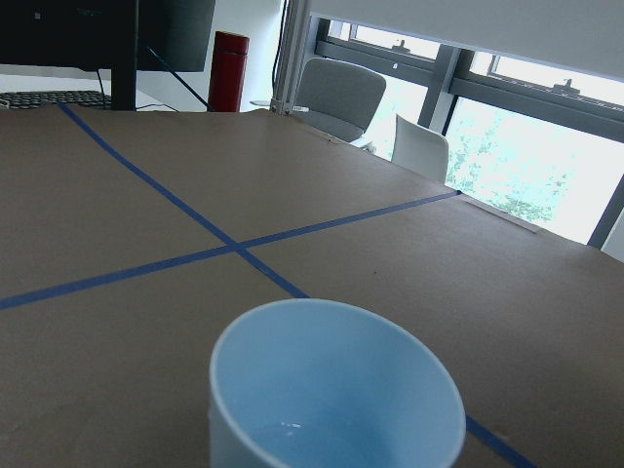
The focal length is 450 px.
**Question:** Work out how far pixel (471, 448) is from the camera's viewpoint. (Unit: cm) No need to be exact. Answer in a sentence.
**Answer:** The distance from the camera to pixel (471, 448) comes out to 23 centimeters.

**Question:** Range to pixel (346, 272) (cm)? No need to be exact. Answer in a sentence.
**Answer:** From where the picture was taken, pixel (346, 272) is about 37 centimeters away.

**Question:** is pixel (543, 382) closer than 15 centimeters to the camera
True or false?
**Answer:** false

**Question:** Along the viewing direction, how far away is pixel (102, 238) (cm)? No need to be exact. Tell me briefly.
**Answer:** Pixel (102, 238) lies at roughly 34 centimeters from the camera.

